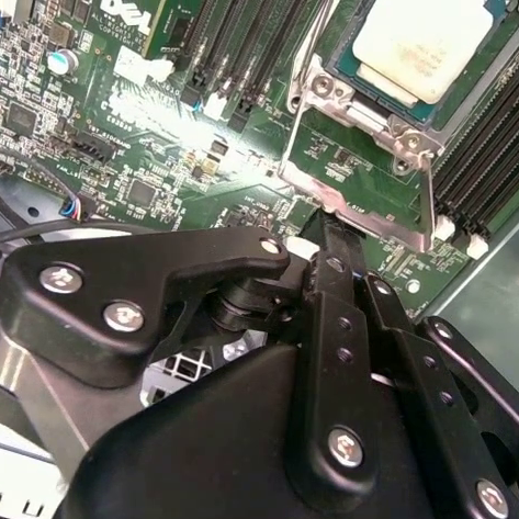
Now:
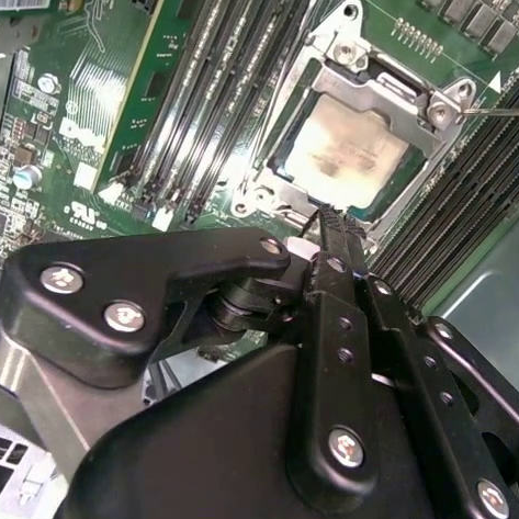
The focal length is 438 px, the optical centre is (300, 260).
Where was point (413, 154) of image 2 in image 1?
[492, 35]
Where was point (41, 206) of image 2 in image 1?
[75, 102]
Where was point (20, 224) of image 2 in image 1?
[51, 124]
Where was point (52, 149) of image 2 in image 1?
[91, 30]
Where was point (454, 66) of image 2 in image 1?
out of view
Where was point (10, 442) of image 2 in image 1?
hidden
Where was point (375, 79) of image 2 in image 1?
out of view
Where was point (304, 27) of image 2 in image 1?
out of view
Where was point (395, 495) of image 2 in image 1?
on the gripper
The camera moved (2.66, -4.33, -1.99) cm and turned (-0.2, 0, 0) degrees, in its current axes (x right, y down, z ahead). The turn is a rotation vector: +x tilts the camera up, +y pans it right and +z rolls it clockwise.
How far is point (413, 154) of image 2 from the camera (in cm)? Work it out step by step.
Match in image 1: (492, 35)
Lens distortion: small
Corrected for the turn = (492, 35) rotated by (0.2, 0, 0) degrees = (492, 33)
Disparity in y = 33 − 154 = -121 px
Pixels from centre = 33 − 260 = -227 px
Depth = (focal length × move down − pixels from centre × move ahead) ÷ disparity = (438 × (-4.33) − (-227) × (-1.99)) ÷ (-121) = (-1896.54 − 451.73) ÷ (-121) = -2348.27 ÷ (-121) = 19.4 cm
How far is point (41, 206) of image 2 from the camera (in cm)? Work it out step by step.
Match in image 1: (75, 102)
Lens distortion: small
Corrected for the turn = (75, 102) rotated by (0.2, 0, 0) degrees = (75, 100)
Disparity in y = 100 − 206 = -106 px
Pixels from centre = 100 − 260 = -160 px
Depth = (focal length × move down − pixels from centre × move ahead) ÷ disparity = (438 × (-4.33) − (-160) × (-1.99)) ÷ (-106) = (-1896.54 − 318.4) ÷ (-106) = -2214.94 ÷ (-106) = 20.9 cm
